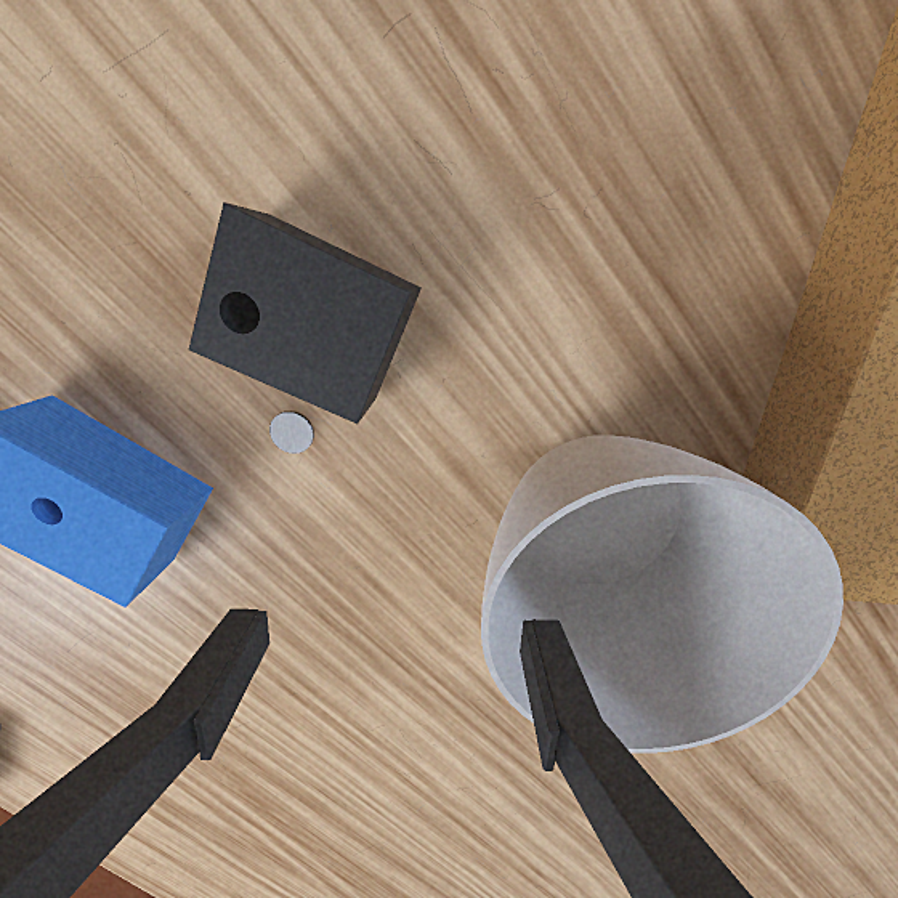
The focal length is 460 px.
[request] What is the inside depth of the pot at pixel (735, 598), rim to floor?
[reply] 7.0 cm
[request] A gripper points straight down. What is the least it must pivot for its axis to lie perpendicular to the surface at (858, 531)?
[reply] 0°
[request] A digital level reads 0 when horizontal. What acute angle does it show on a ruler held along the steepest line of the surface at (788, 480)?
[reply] 90°
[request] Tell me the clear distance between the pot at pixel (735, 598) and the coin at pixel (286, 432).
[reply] 8.7 cm
